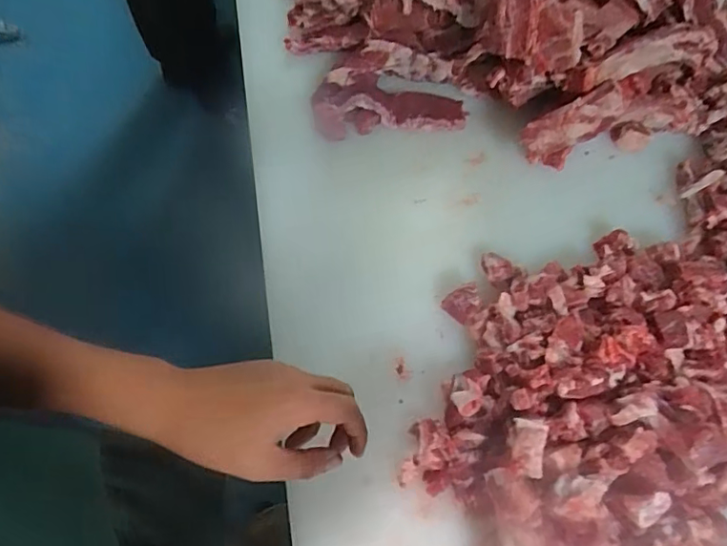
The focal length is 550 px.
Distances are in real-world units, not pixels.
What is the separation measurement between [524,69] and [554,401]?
31.4 centimetres

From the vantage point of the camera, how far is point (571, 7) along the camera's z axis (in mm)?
532

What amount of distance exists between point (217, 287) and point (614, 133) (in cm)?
164.7

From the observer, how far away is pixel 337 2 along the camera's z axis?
59.5 cm

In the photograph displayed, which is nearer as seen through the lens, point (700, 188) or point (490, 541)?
point (490, 541)

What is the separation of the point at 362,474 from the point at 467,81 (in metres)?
0.425

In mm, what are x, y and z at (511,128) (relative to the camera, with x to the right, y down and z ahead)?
(156, -152, 578)

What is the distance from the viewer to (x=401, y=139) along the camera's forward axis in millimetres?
600

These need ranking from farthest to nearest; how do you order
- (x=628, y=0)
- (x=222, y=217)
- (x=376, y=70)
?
(x=222, y=217) → (x=376, y=70) → (x=628, y=0)

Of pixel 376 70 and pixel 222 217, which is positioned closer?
pixel 376 70

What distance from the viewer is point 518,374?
480 mm

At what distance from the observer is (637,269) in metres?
0.527

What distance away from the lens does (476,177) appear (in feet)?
1.910

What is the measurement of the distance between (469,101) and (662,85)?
0.662ft

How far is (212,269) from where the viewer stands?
1986 millimetres

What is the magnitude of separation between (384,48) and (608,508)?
1.616 ft

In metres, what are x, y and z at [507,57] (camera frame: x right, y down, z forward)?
(0.134, -0.201, 0.515)

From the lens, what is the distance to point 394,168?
594 mm

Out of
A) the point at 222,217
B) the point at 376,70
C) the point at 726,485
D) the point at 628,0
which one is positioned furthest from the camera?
the point at 222,217

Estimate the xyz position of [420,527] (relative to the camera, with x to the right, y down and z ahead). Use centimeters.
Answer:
(4.8, 21.5, 46.7)

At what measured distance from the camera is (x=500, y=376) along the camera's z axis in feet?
1.609

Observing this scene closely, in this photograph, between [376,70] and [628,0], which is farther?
[376,70]

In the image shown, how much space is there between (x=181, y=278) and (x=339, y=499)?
1.676m
